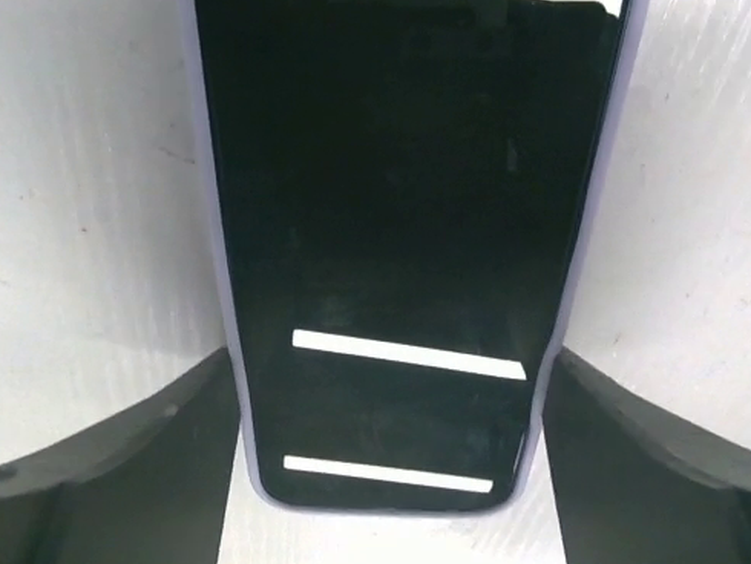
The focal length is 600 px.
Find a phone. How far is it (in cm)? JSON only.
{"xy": [413, 74], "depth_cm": 9.6}
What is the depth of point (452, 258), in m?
0.116
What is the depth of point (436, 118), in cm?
10.0
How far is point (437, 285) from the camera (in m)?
0.120
